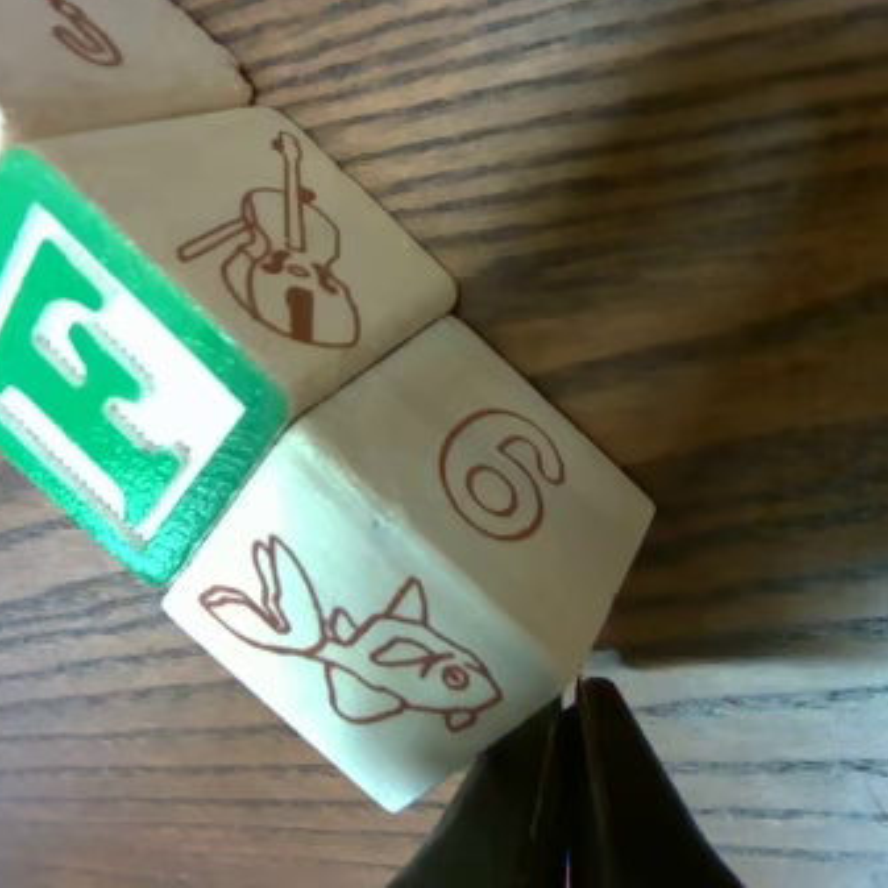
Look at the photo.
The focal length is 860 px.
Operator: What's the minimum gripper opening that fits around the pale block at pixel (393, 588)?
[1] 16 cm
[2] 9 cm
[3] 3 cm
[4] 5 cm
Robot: 3
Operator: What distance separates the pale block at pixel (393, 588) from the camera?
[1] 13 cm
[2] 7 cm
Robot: 2
